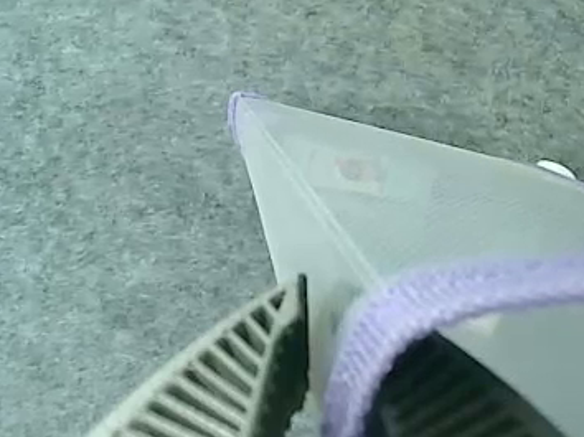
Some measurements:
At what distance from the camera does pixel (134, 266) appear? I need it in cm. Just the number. 32.9
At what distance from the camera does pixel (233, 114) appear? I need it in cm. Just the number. 34.2
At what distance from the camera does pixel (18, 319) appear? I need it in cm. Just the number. 32.5
